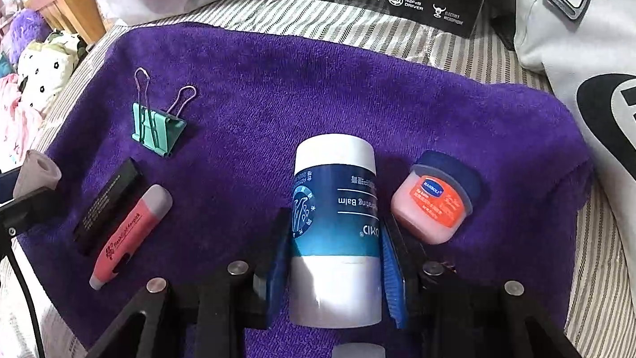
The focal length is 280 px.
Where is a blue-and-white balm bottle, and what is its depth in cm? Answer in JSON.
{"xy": [335, 267], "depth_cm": 8.7}
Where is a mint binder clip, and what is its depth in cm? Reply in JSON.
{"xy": [156, 129], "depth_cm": 14.5}
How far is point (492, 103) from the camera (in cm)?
11.8
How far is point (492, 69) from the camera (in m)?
0.17
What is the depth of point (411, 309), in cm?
6.4
